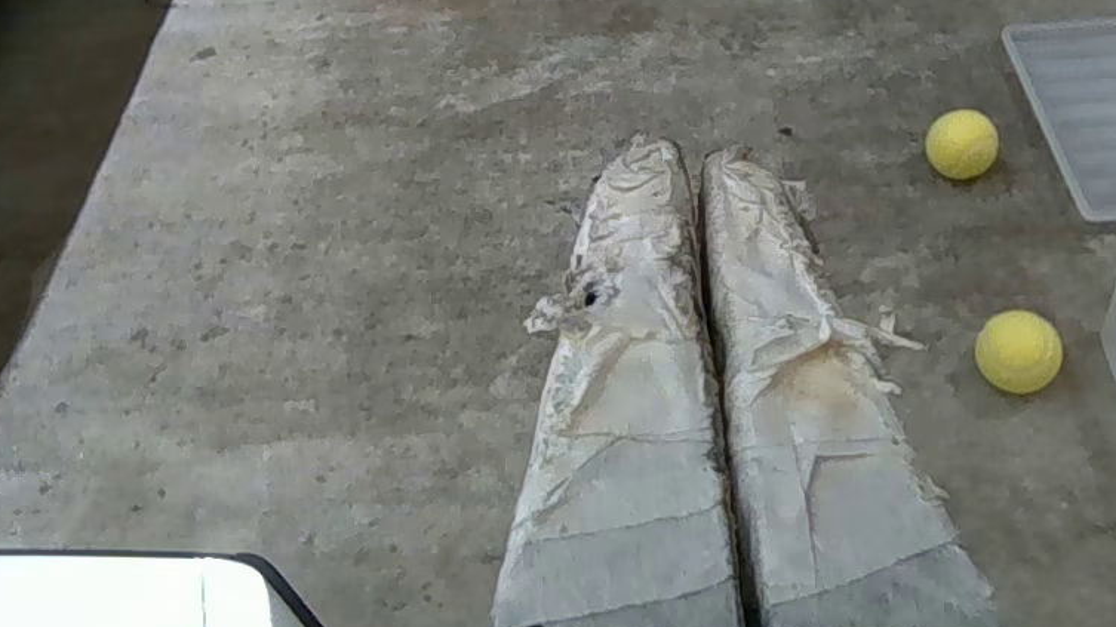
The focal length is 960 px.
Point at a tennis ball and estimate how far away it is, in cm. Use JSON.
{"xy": [1017, 346], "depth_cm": 75.4}
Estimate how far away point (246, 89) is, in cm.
105.2
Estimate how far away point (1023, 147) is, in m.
0.92
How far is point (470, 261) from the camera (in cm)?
89.0
